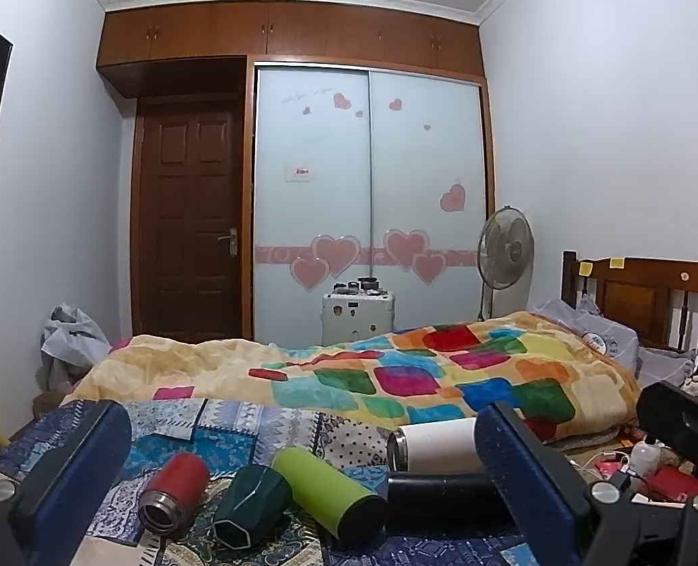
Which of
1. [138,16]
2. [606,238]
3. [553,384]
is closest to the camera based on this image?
[553,384]

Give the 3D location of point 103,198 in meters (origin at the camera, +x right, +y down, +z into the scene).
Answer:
(-1.643, -0.581, 2.397)

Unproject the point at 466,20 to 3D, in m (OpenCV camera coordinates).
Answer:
(0.879, -1.835, 2.408)

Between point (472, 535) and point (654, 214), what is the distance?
4.736 ft

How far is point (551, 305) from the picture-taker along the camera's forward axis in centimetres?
151.9

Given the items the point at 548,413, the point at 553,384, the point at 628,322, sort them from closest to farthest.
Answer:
the point at 548,413 → the point at 553,384 → the point at 628,322

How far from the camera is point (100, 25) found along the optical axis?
1.95 meters

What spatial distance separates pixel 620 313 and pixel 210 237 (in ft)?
8.46

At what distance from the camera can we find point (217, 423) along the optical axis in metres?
0.71

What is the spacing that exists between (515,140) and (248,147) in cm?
159.1

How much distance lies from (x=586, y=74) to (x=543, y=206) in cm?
75.3

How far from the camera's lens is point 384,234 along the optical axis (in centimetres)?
246.0

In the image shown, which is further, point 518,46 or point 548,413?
point 518,46

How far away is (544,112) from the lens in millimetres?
1909

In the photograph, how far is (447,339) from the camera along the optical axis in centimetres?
136.4

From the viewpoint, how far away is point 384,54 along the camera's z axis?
2351mm

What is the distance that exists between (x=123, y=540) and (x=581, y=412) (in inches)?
40.53

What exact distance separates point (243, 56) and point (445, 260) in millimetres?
1776

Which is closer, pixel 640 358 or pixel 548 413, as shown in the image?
pixel 548 413

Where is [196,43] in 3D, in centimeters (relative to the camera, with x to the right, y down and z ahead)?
(-90.5, -150.2, 213.2)

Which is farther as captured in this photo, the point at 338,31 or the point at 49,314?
the point at 338,31

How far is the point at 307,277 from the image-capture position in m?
2.41

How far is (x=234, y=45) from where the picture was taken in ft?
7.14
